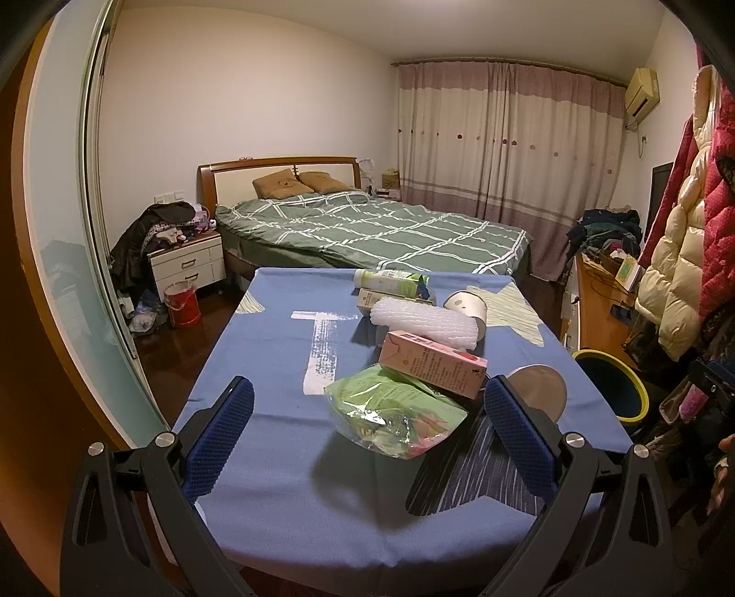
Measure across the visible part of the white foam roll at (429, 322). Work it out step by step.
Actual size ≈ 15.6 cm
Edge pixels: (372, 307), (481, 337)
Size in the image = √((481 - 372)² + (337 - 307)²) = 113 px
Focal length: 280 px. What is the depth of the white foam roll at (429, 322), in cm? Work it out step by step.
Distance = focal length · actual size / size in the image = 280 · 15.6 / 113 = 38.7 cm
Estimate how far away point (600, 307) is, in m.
0.990
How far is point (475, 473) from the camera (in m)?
0.244
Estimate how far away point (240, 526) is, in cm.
17.9
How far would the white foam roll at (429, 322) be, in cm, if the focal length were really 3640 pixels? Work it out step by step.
Distance = focal length · actual size / size in the image = 3640 · 15.6 / 113 = 502.5 cm
